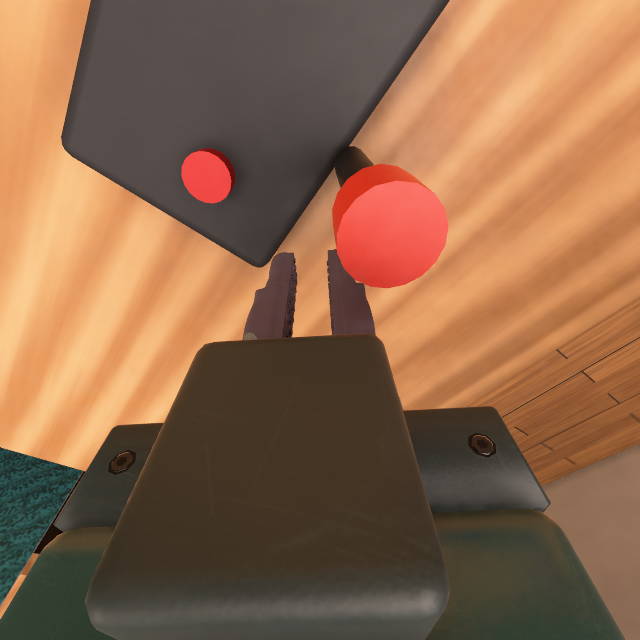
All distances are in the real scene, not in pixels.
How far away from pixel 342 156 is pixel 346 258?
0.309 ft

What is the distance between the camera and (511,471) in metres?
0.053

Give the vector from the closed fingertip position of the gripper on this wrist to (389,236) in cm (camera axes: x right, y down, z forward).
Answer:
(2.3, 0.7, -8.3)

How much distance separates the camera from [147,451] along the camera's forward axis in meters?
0.060

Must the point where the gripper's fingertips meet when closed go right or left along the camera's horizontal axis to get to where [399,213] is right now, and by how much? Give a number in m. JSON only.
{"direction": "right", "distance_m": 0.025}

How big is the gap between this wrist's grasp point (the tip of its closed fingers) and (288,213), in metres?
0.045

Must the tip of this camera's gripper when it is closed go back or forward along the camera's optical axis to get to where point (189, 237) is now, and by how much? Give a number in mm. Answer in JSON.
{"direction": "forward", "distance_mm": 72}

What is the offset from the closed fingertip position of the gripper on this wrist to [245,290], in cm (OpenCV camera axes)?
(-6.0, 0.4, 10.0)

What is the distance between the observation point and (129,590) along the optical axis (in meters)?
0.026

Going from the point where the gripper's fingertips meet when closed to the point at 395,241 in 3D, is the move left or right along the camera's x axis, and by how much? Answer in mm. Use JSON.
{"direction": "right", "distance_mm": 25}

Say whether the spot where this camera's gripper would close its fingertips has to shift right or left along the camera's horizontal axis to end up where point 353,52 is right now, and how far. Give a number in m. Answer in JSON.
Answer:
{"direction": "right", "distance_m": 0.020}

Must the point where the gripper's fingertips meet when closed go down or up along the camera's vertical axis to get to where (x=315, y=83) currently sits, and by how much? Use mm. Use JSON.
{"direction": "up", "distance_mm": 87}

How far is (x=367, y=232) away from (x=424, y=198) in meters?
0.016

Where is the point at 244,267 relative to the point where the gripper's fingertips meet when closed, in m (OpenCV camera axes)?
(-0.057, -0.014, 0.087)

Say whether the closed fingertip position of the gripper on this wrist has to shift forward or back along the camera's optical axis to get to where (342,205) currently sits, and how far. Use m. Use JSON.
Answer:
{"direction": "back", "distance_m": 0.081}

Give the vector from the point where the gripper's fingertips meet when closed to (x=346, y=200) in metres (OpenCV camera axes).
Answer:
(0.012, -0.003, -0.082)

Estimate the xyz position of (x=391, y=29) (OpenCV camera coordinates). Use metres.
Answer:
(0.033, -0.132, 0.141)

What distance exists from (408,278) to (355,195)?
2.8 cm

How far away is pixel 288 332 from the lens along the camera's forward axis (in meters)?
0.120

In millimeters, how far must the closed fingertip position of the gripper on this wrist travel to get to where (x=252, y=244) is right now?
56
